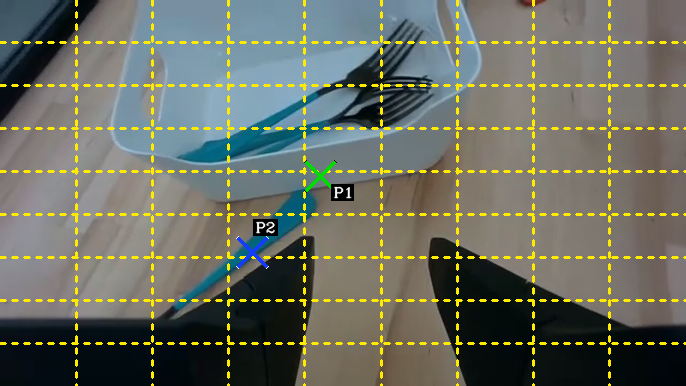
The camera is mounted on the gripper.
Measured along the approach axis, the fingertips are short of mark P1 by 12 centimetres.
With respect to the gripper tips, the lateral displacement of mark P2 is 7 centimetres left.
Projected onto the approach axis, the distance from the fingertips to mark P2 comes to 10 centimetres.
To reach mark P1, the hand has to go left.
